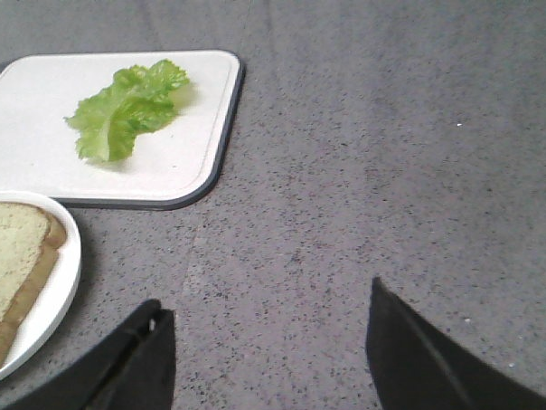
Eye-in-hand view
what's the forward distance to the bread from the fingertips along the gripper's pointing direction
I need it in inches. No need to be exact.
9 inches
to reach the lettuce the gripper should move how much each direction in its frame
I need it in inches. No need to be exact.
left: 5 inches, up: 0 inches, forward: 14 inches
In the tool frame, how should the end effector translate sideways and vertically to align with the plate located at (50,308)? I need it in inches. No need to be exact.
left: 6 inches, down: 4 inches
